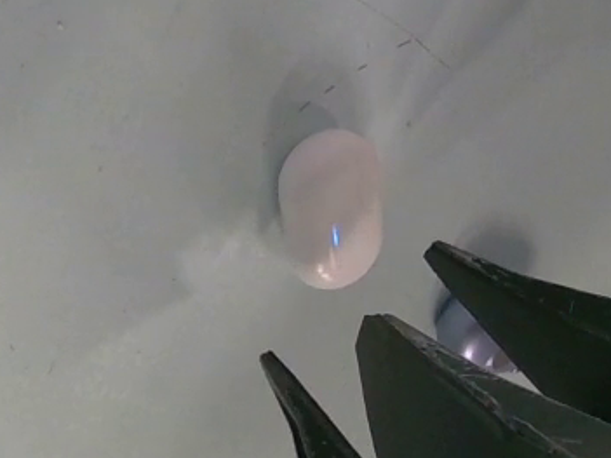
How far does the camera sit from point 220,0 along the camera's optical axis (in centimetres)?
23.6

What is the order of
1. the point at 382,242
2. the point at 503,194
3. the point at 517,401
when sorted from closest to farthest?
the point at 517,401, the point at 382,242, the point at 503,194

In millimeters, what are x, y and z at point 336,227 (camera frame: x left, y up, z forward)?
(-10, 1, 281)

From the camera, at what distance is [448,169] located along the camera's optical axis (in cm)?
34.0

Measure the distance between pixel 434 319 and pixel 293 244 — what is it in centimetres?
12.9

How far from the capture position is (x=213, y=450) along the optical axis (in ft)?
1.120

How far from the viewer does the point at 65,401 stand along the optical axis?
0.905 feet

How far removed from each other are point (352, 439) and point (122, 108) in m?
0.236

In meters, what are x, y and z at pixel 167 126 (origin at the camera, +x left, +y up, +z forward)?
(0.046, 0.034, 0.246)

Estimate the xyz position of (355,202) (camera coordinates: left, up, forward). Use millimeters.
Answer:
(-17, 9, 283)

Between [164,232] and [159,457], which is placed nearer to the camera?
[164,232]

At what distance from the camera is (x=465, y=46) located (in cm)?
31.1

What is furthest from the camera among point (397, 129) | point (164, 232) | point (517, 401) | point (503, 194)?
point (503, 194)

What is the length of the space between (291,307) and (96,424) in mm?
95

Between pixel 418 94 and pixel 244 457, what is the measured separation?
0.184 metres

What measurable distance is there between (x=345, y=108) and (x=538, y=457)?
8.40 inches

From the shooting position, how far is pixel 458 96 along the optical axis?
32.2 centimetres

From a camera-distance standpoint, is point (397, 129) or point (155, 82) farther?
point (397, 129)

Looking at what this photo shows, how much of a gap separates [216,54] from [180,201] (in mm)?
53

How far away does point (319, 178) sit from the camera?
0.276m

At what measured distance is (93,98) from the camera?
224mm

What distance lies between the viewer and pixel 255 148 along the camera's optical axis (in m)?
0.272

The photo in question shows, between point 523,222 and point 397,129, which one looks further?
point 523,222
